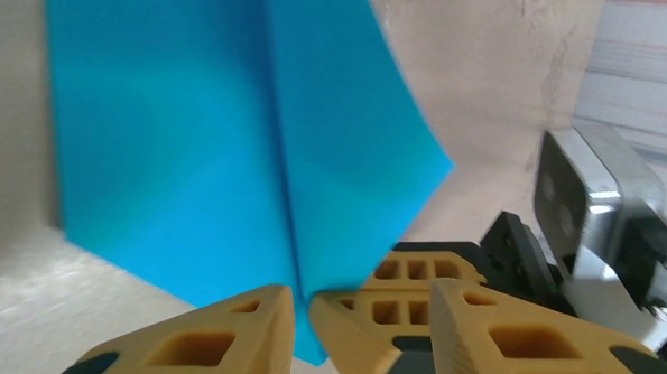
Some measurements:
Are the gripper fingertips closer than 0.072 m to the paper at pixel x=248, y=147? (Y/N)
Y

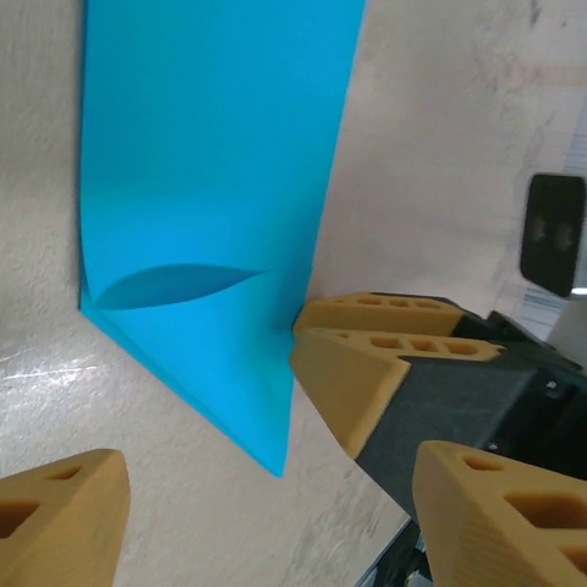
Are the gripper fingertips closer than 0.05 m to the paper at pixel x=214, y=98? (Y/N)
N

